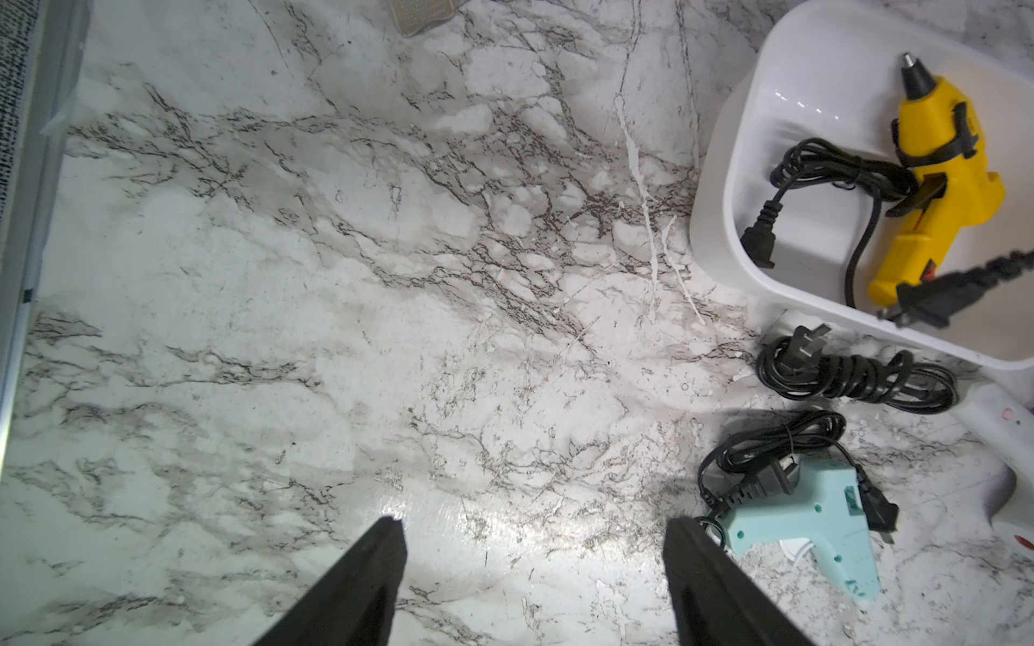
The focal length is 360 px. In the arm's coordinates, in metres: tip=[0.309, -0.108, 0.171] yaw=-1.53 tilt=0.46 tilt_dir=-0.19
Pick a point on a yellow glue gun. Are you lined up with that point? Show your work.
Yellow glue gun: pixel (940, 185)
Going straight down, the gripper lands at: (502, 400)
Error right in the picture ≈ 0.292 m
Error up in the picture ≈ 0.136 m
Picture right, in the arm's axes = (cos(yaw), sin(yaw)) = (cos(-1.53), sin(-1.53)) = (0.041, -0.999)
Picture up, in the arm's axes = (-sin(yaw), cos(yaw)) = (0.999, 0.041)
Move = error right × picture right + error up × picture up = 0.292 × (0.041, -0.999) + 0.136 × (0.999, 0.041) = (0.148, -0.286) m
Goal = tip + move = (0.309, -0.108) + (0.148, -0.286) = (0.457, -0.394) m
Length of the move = √(0.148² + (-0.286)²) = 0.322 m
Lined up (within 0.02 m)? 0.322 ≥ 0.02, so no
